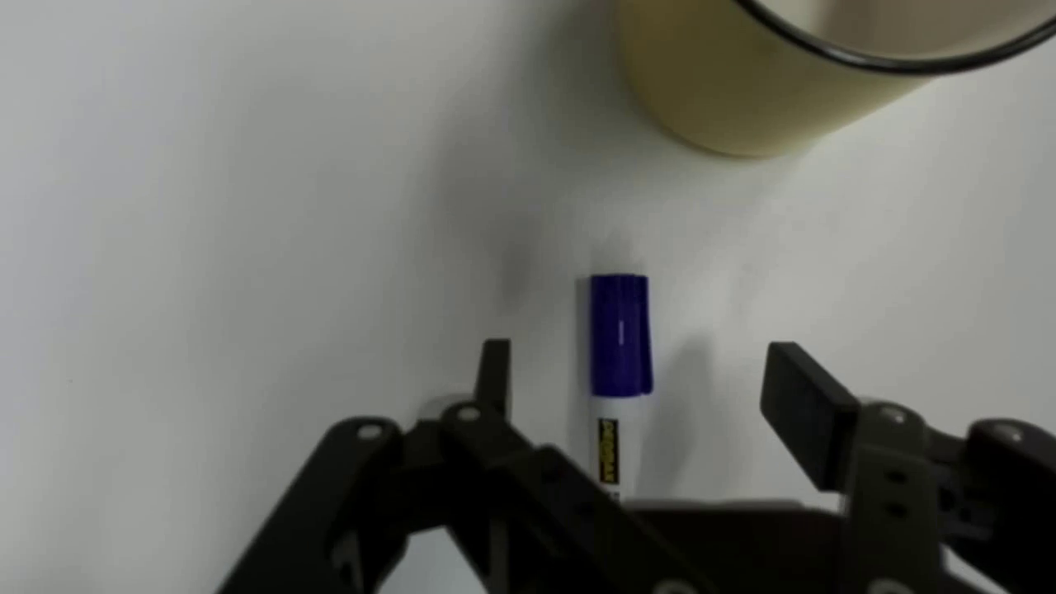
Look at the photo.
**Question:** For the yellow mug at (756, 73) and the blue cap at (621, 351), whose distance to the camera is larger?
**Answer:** blue cap

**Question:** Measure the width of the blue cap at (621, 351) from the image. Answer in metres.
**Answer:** 0.018

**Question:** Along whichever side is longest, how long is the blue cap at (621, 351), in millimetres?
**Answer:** 38

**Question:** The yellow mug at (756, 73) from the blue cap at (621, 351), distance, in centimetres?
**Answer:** 8.7

